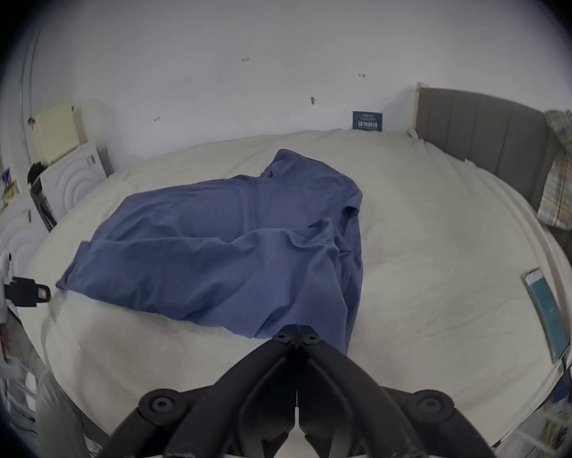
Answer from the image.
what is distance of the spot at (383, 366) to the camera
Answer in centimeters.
That's 12.4 cm.
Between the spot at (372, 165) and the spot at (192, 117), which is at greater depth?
The spot at (192, 117), I'd say.
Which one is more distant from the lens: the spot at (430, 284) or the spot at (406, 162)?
the spot at (406, 162)
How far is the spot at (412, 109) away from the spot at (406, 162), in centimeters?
Estimated: 73.2 cm.
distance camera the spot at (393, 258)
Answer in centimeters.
The depth is 21.5 cm.
